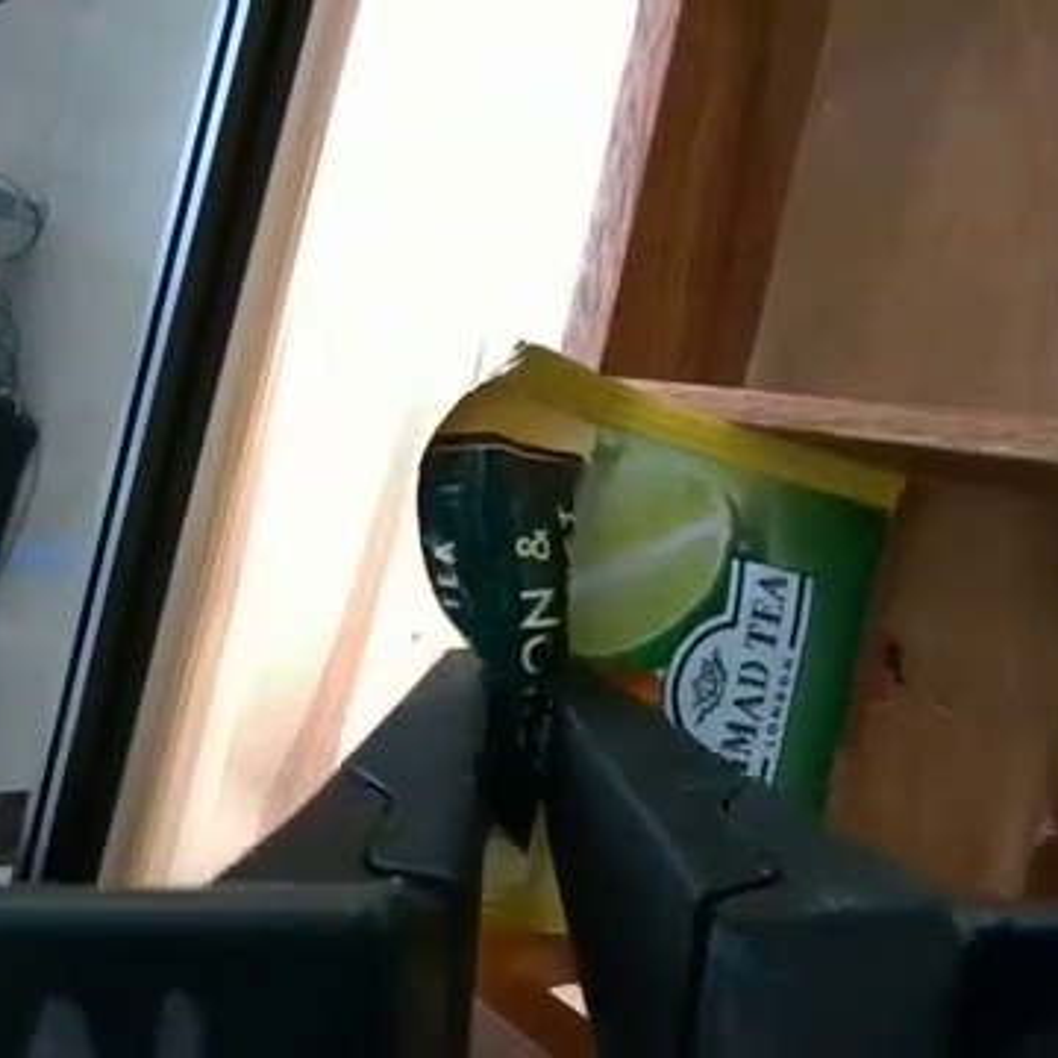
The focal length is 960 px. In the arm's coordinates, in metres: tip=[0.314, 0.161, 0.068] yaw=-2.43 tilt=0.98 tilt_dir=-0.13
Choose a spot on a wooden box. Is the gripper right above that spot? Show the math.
Wooden box: pixel (1024, 442)
Going straight down, the gripper lands at: (774, 742)
Error right in the image ≈ 0.051 m
Error up in the image ≈ 0.022 m
Image right, in the arm's axes = (cos(yaw), sin(yaw)) = (cos(-2.43), sin(-2.43)) = (-0.757, -0.653)
Image up, in the arm's axes = (-sin(yaw), cos(yaw)) = (0.653, -0.757)
Move = error right × image right + error up × image up = 0.051 × (-0.757, -0.653) + 0.022 × (0.653, -0.757) = (-0.024, -0.050) m
Goal = tip + move = (0.314, 0.161) + (-0.024, -0.050) = (0.290, 0.111) m
Length of the move = √((-0.024)² + (-0.050)²) = 0.055 m
Lined up (within 0.02 m)? 0.055 ≥ 0.02, so no
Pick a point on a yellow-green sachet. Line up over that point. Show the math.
Yellow-green sachet: pixel (700, 630)
Going straight down, the gripper lands at: (774, 742)
Error right in the image ≈ 0.015 m (as if seen from straight overhead; perspective puts the point's pixel left of the landing spot)
Error up in the image ≈ 0.008 m
Image right, in the arm's axes = (cos(yaw), sin(yaw)) = (cos(-2.43), sin(-2.43)) = (-0.757, -0.653)
Image up, in the arm's axes = (-sin(yaw), cos(yaw)) = (0.653, -0.757)
Move = error right × image right + error up × image up = 0.015 × (-0.757, -0.653) + 0.008 × (0.653, -0.757) = (-0.006, -0.016) m
Goal = tip + move = (0.314, 0.161) + (-0.006, -0.016) = (0.308, 0.145) m
Length of the move = √((-0.006)² + (-0.016)²) = 0.017 m
Lined up before the move (within 0.02 m)? 0.017 < 0.02, so yes
